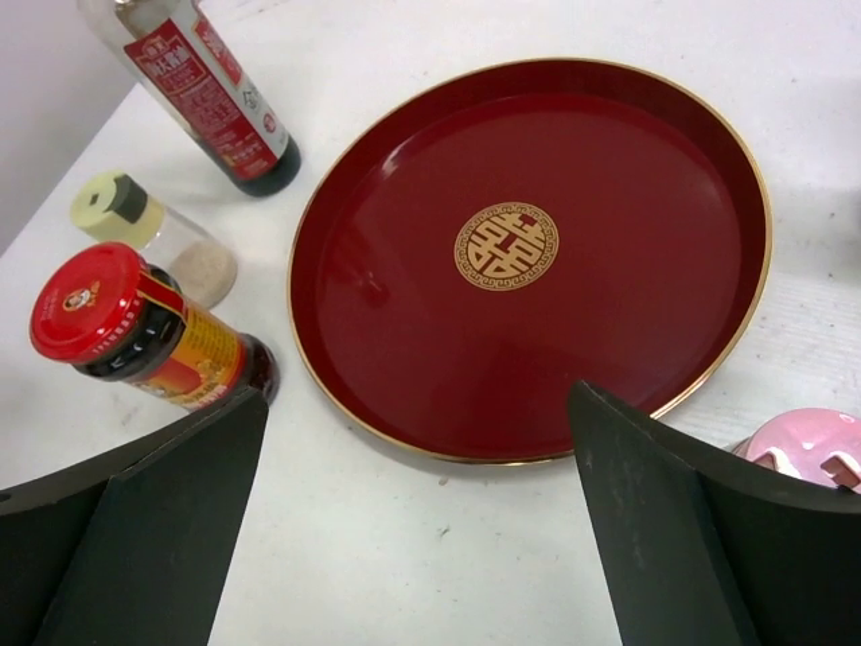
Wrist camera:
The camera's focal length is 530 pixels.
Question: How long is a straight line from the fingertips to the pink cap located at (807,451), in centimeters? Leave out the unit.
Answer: 12.5

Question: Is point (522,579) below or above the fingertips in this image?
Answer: Below

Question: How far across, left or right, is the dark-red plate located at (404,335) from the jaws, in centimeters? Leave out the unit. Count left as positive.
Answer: +1.3

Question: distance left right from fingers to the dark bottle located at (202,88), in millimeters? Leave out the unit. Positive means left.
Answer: +151

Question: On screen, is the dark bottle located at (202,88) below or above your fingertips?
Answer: Above

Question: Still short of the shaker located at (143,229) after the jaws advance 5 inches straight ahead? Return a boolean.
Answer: True

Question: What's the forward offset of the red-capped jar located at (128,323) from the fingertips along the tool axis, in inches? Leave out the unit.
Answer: 3.2

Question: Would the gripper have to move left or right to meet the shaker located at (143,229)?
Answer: left

